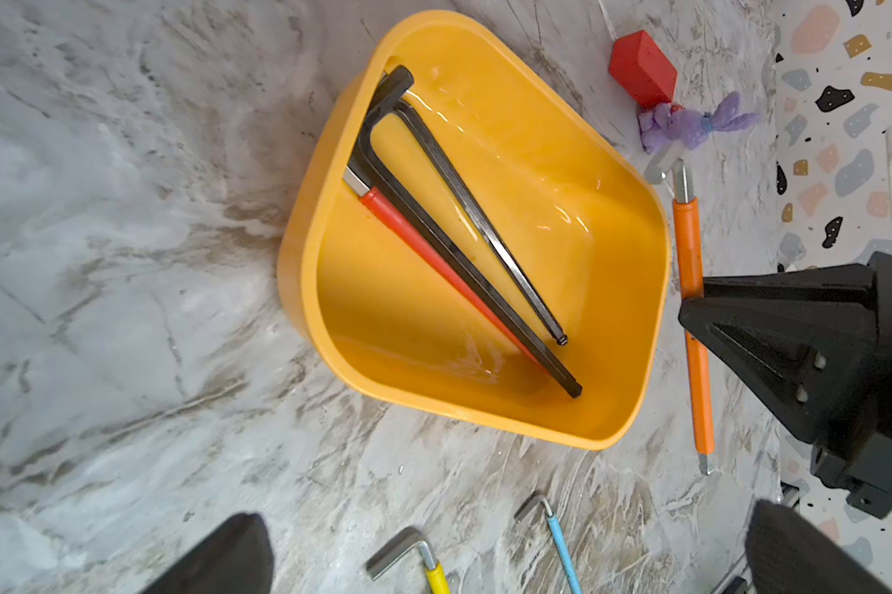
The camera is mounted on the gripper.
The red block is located 14.3 inches from the end effector's fingertips.
